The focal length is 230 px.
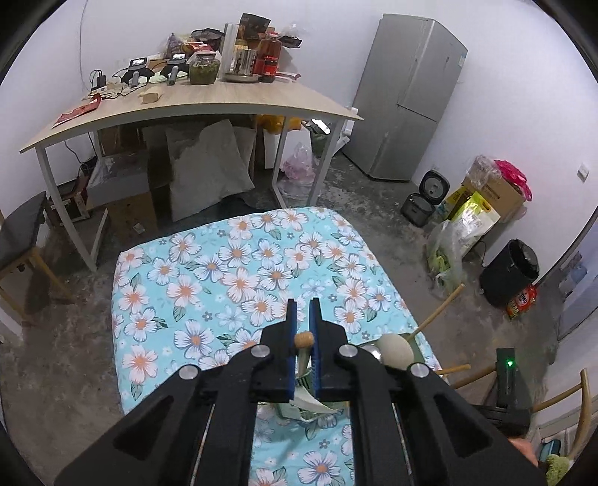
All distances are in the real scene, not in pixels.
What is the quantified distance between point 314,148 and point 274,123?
0.476 metres

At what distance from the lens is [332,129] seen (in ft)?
2.430

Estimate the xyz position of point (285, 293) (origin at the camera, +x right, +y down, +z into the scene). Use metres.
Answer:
(-0.026, 0.078, 0.426)

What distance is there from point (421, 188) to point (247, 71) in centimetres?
154.2

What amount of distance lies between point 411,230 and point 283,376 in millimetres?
1736

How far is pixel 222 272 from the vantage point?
422mm

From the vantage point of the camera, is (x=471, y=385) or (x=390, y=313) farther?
(x=471, y=385)

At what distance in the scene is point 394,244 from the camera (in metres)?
1.419

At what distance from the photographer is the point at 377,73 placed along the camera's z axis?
57.88 inches

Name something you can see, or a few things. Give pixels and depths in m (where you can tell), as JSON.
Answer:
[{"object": "pale blade", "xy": [307, 398], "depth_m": 0.185}, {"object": "black bin", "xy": [510, 272]}, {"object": "wooden desk", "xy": [194, 108], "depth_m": 0.479}, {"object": "floral table", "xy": [239, 269], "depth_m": 0.435}, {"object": "rice cooker", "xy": [426, 197], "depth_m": 1.644}, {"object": "pale spoon", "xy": [394, 350], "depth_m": 0.224}]

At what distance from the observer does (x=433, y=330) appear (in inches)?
40.56

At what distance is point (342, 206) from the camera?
1552 mm

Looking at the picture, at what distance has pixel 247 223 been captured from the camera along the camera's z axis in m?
0.490

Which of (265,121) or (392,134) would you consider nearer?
(265,121)

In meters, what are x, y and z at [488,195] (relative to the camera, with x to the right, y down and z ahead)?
(1.362, -0.404, 1.203)

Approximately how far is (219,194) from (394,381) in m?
1.348

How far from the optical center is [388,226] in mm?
1532

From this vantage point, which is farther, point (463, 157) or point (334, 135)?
point (463, 157)
